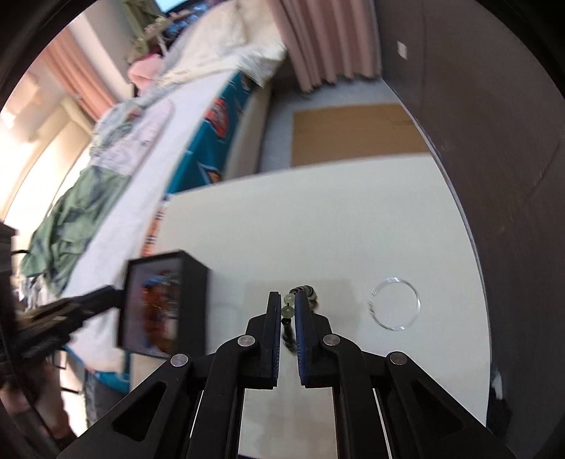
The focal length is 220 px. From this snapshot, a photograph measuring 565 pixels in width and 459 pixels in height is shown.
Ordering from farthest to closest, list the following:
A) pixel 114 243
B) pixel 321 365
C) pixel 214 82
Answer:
1. pixel 214 82
2. pixel 114 243
3. pixel 321 365

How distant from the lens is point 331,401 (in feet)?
0.530

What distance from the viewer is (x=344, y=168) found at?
0.924ft

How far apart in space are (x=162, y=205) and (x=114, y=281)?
175 millimetres

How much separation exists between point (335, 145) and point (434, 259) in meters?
0.896

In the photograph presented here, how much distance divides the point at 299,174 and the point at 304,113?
108.9cm

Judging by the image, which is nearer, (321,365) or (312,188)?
(321,365)

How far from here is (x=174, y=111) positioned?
25.16 inches

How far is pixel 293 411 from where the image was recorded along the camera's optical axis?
0.165 metres

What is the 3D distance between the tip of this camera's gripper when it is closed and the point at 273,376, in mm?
67

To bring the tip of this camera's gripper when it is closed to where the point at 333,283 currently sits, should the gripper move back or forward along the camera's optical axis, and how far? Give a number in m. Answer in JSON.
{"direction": "forward", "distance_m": 0.088}

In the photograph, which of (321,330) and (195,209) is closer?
(321,330)

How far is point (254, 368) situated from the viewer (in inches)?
2.58

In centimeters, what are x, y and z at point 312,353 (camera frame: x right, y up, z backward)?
(1.0, -4.0, -7.1)

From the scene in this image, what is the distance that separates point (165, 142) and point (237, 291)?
519mm

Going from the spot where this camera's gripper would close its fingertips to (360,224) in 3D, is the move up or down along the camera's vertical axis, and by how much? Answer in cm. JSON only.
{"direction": "up", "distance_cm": 5.8}

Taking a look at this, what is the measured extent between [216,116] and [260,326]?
66.2cm

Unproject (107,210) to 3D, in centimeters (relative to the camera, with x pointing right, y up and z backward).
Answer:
(-46.5, 8.4, -42.5)

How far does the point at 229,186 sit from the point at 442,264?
1.024 ft

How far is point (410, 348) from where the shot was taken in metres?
0.164

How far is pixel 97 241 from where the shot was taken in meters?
0.387

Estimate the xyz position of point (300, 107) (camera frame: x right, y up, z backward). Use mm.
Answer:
(96, 866, -1195)

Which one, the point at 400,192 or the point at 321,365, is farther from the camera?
the point at 400,192

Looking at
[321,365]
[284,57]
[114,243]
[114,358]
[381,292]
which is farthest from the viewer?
[284,57]

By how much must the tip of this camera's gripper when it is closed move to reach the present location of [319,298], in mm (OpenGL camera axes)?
(33, -20, -85)

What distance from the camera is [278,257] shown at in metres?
0.249

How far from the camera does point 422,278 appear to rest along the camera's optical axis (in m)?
0.190
